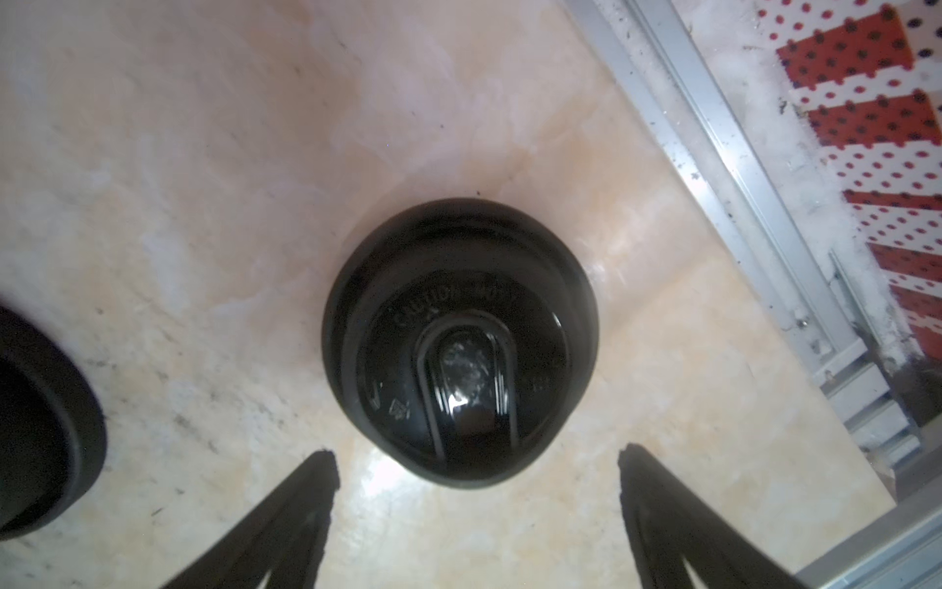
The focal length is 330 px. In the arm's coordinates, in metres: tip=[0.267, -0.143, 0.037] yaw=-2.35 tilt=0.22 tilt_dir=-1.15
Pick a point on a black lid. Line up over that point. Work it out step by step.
Black lid: pixel (462, 317)
Spot straight below the gripper: (473, 449)
Error right in the image ≈ -0.003 m
Error up in the image ≈ 0.042 m
Image right, in the arm's axes = (cos(yaw), sin(yaw)) = (cos(-2.35), sin(-2.35)) = (-0.703, -0.711)
Image up, in the arm's axes = (-sin(yaw), cos(yaw)) = (0.711, -0.703)
Move = error right · image right + error up · image up = -0.003 · (-0.703, -0.711) + 0.042 · (0.711, -0.703) = (0.032, -0.027) m
New position = tip + move = (0.267, -0.143) + (0.032, -0.027) = (0.299, -0.170) m
Distance to move = √(0.032² + (-0.027)²) = 0.042 m
Already lined up (within 0.02 m)? 0.042 ≥ 0.02, so no
